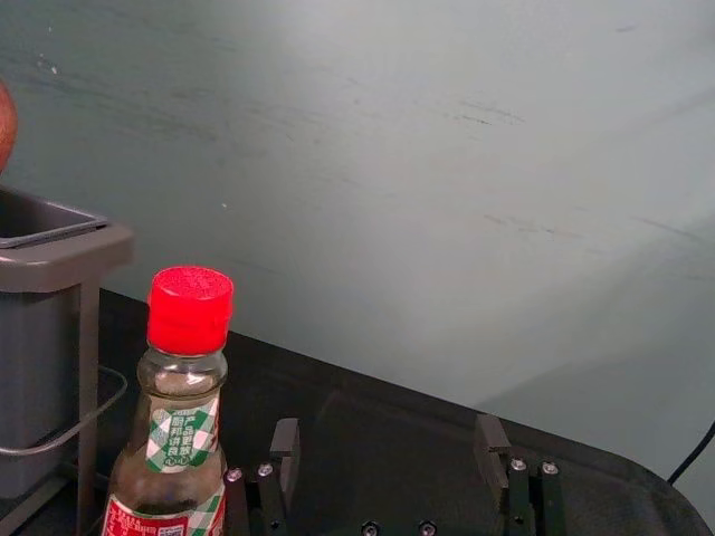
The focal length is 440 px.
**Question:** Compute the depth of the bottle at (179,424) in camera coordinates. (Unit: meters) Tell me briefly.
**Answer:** That's 0.177 m.

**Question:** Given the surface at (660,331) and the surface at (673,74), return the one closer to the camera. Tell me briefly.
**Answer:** The surface at (673,74) is closest.

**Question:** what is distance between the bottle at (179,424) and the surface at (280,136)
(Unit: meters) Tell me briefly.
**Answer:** Roughly 0.599 m.

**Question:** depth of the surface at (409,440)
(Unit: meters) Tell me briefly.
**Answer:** The depth is 0.364 m.

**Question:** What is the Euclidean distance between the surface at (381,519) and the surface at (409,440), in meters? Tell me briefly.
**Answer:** My estimate is 0.084 m.

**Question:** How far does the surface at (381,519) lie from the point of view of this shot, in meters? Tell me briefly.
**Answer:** The depth is 0.288 m.

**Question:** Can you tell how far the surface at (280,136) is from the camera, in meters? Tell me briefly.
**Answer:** Roughly 0.706 m.

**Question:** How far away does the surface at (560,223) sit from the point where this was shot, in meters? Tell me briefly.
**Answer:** Depth: 0.677 m.

